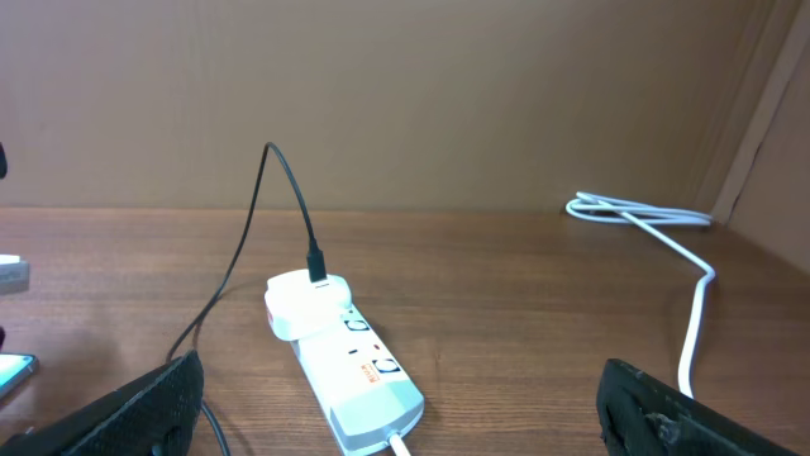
| the phone seen at 23,367 depth (from camera) (centimetres) | 32 |
| L/R offset to the phone seen at 23,367 (centimetres; positive means left) | +30 |
